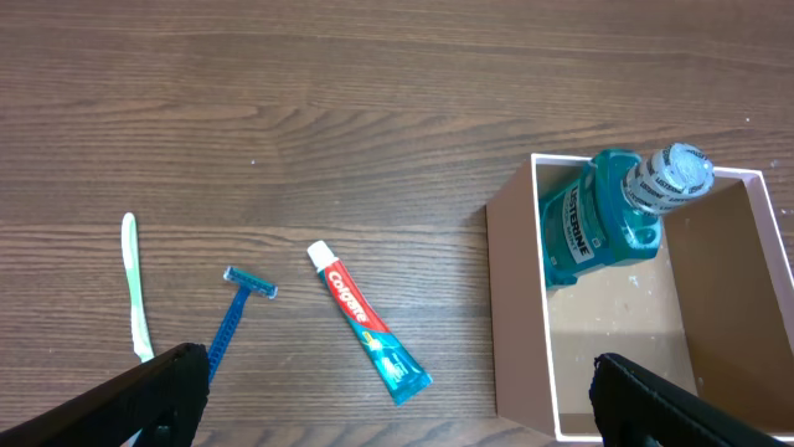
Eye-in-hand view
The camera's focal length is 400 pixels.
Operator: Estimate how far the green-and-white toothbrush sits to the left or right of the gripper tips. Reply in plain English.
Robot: Something like 19.5 centimetres to the left.
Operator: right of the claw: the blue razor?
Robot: no
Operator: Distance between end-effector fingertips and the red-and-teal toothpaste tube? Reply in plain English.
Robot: I estimate 23.7 centimetres.
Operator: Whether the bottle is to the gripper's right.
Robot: yes
